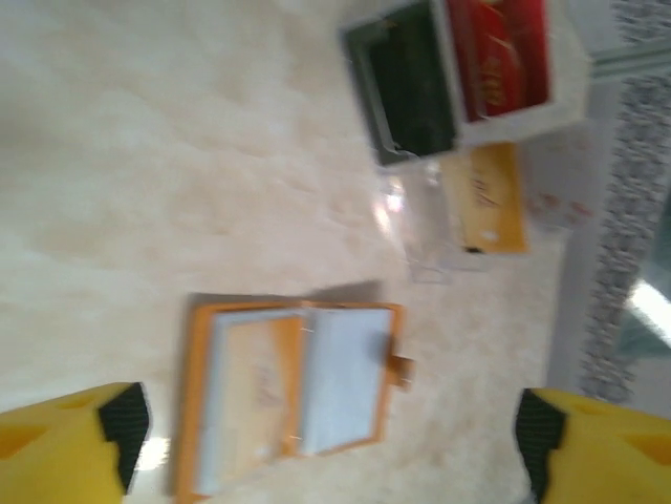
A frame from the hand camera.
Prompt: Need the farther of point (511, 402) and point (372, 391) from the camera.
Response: point (511, 402)

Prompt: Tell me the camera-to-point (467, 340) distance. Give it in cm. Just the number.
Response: 43.6

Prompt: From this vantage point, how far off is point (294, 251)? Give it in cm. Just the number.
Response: 24.9

